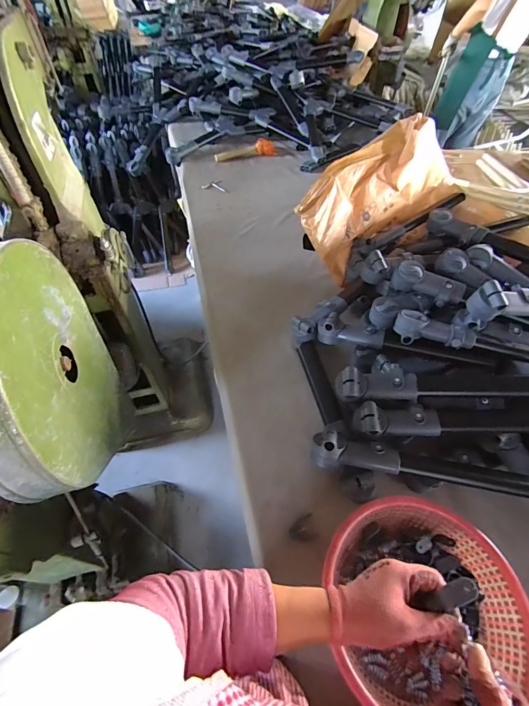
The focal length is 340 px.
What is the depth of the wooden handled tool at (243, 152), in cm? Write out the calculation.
Edge pixels: (214, 156), (278, 148)
Physical span across the view ≈ 30.7 cm
Apparent span = √((278 - 214)² + (156 - 148)²) = 64 px
Depth = focal length × physical span / apparent span = 340 × 30.7 / 64 = 163.1 cm
